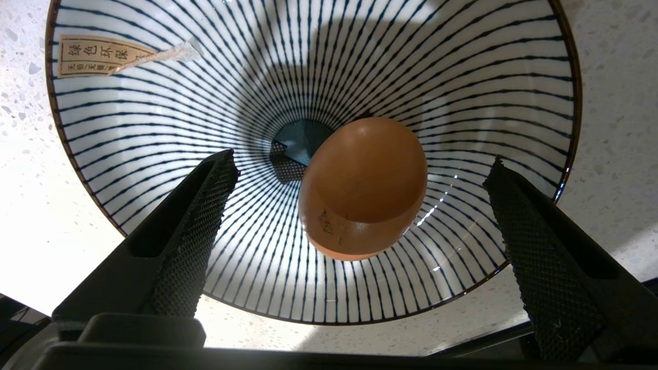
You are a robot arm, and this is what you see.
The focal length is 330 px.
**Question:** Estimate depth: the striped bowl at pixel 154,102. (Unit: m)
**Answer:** 0.13

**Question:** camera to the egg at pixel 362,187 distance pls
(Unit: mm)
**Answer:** 103

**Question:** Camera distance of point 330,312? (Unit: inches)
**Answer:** 7

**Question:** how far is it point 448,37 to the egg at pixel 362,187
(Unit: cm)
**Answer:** 6

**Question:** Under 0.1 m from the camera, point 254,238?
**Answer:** No

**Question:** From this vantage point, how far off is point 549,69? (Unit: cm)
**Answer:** 10

